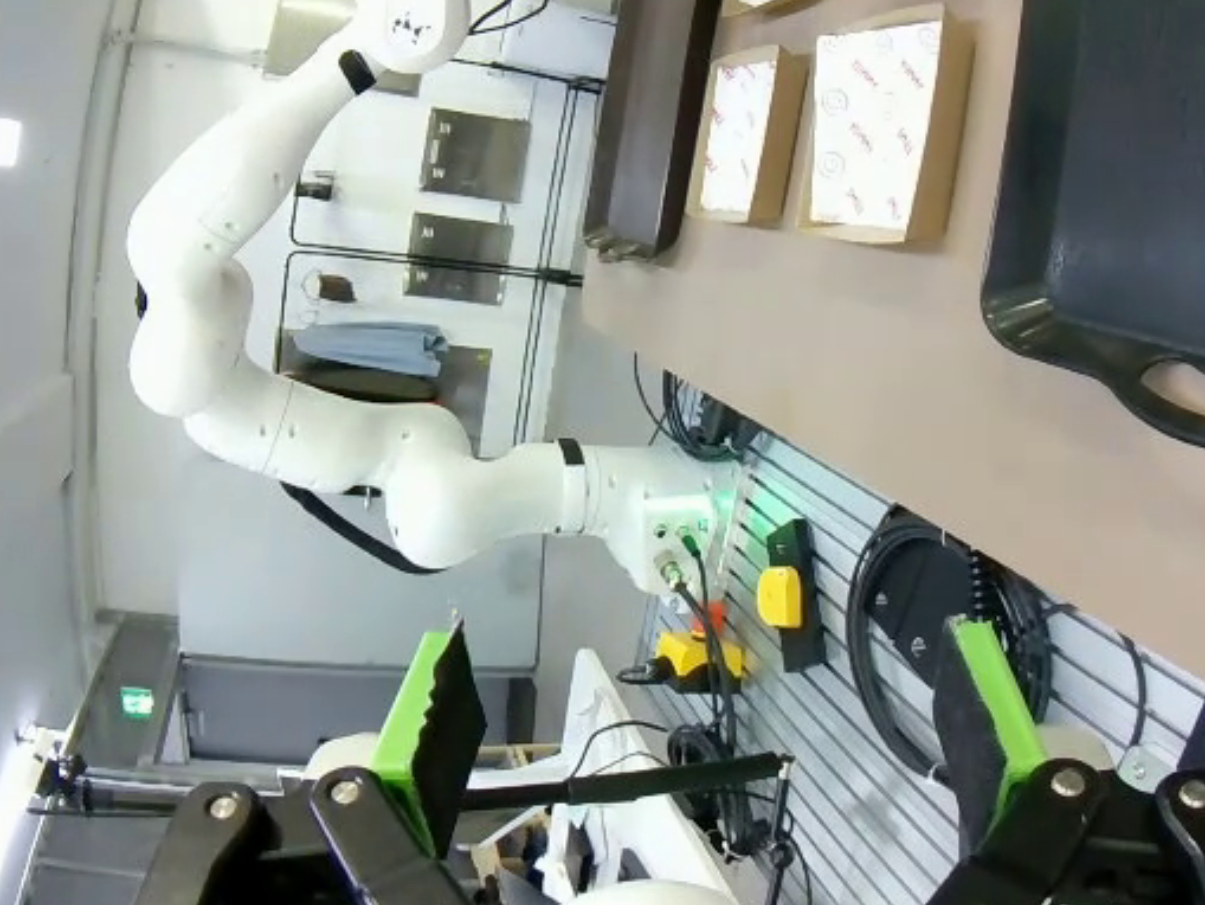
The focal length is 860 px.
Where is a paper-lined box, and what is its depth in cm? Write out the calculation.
Location: (749, 124)
Endpoints: (733, 220), (762, 47)
Size in pixels = √((762 − 733)² + (220 − 47)²) = 175 px
True size ≈ 14.8 cm
Distance = focal length × true size ÷ size in pixels = 860 × 14.8 ÷ 175 = 72.7 cm
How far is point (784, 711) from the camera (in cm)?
85.2
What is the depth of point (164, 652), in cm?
385.5
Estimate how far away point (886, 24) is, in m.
0.50
